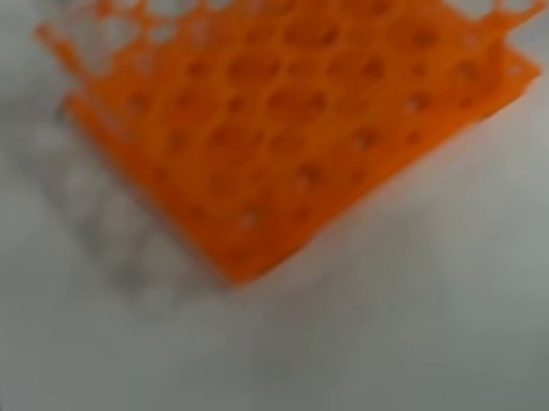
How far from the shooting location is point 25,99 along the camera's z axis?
1.813ft

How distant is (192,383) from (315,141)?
109mm

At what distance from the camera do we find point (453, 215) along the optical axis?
469 millimetres

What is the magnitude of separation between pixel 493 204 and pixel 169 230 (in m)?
0.145

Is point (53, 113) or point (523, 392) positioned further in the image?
point (53, 113)

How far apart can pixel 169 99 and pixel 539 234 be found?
0.170 metres

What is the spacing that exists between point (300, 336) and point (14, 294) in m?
0.125

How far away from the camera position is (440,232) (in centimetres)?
46.4

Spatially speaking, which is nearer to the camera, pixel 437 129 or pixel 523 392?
pixel 523 392

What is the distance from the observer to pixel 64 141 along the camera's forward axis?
52.9 centimetres

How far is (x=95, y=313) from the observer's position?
45.8 cm

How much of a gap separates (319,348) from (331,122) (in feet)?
0.307

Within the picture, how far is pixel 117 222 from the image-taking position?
490 millimetres

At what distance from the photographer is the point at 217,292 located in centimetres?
45.7

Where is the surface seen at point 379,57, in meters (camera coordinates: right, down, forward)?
(0.046, -0.066, 0.469)

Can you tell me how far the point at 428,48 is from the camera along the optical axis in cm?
47.4

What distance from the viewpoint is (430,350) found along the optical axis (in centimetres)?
42.5

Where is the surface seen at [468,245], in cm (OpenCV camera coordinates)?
(8.4, 1.7, 45.7)

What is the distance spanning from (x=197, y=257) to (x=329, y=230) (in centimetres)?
5.8

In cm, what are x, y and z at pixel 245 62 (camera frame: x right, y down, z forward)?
(-1.3, -6.3, 47.3)
